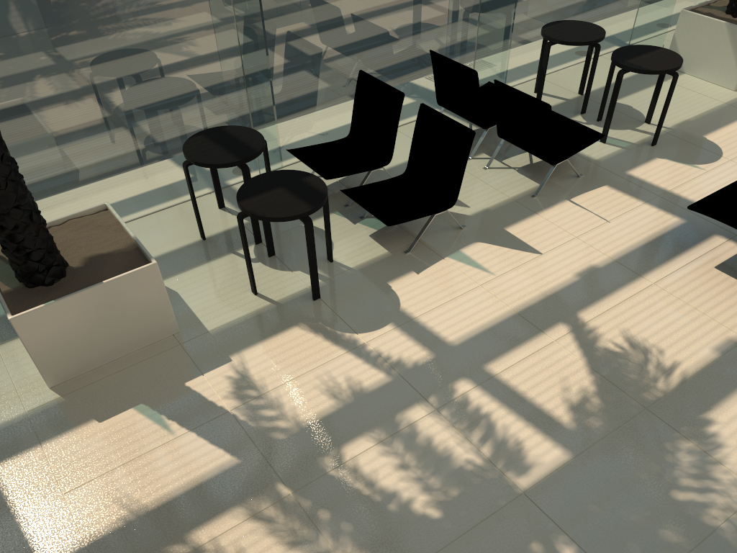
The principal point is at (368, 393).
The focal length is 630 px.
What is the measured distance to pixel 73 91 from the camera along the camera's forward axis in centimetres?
495

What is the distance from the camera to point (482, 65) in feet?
23.2

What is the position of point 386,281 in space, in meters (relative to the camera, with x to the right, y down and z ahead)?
(0.15, -0.92, 5.18)

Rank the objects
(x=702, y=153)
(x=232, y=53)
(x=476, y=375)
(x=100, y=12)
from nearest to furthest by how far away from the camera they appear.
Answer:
(x=476, y=375) < (x=100, y=12) < (x=232, y=53) < (x=702, y=153)

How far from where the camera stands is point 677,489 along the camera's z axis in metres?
3.76

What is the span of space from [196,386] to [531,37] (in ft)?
19.7

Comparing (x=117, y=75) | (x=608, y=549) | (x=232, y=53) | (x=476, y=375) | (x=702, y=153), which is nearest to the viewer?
(x=608, y=549)

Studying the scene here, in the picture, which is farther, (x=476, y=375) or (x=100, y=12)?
(x=100, y=12)

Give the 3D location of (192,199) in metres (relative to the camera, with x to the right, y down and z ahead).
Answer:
(-1.50, -1.65, 5.35)

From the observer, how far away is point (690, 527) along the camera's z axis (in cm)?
359

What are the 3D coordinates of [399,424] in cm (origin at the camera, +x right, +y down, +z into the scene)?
(21, 21, 415)

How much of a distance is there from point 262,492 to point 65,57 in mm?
3702

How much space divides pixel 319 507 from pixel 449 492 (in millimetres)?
784

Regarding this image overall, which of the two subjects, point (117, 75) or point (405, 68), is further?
point (405, 68)

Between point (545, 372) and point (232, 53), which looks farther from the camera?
point (232, 53)

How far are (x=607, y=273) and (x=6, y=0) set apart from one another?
4.88 metres

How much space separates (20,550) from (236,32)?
4478 mm

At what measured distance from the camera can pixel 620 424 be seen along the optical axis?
13.5ft

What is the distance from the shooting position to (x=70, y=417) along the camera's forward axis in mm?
4259

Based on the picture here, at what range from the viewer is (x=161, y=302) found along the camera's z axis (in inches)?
179

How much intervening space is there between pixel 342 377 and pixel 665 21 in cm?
703

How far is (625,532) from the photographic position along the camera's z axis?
358 cm

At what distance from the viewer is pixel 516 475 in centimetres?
386
